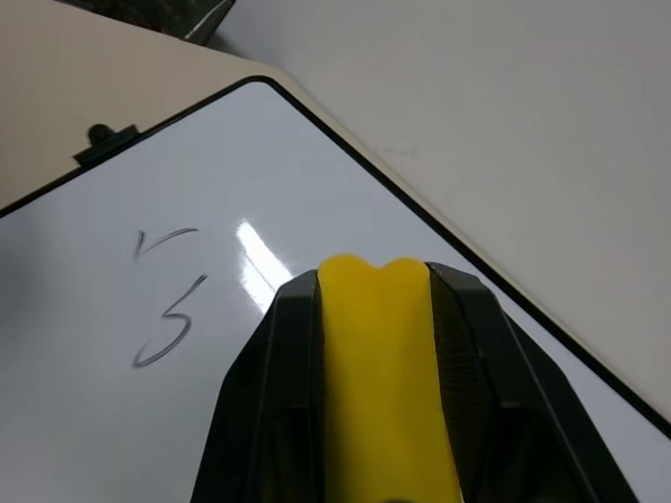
Query: how far away is pixel (426, 321) from the camera in this shot
(Unit: millimetres)
Result: By my estimate, pixel (426, 321) is 92 millimetres from the camera.
Query: how far away is pixel (379, 292) from the camera in this shot
(Unit: millimetres)
Result: By my estimate, pixel (379, 292) is 95 millimetres from the camera.
Query: how far away is pixel (457, 292) from the camera in this shot
(Unit: millimetres)
Result: By my estimate, pixel (457, 292) is 80 millimetres from the camera.
Query: how far away is pixel (393, 344) from the camera in this shot
(Unit: millimetres)
Result: By my estimate, pixel (393, 344) is 89 millimetres from the camera.
Query: how far away is pixel (267, 364) from the camera in this shot
(Unit: millimetres)
Result: By my estimate, pixel (267, 364) is 66 millimetres from the camera.
Query: how far away is pixel (368, 346) from the camera in this shot
(Unit: millimetres)
Result: By my estimate, pixel (368, 346) is 89 millimetres from the camera.
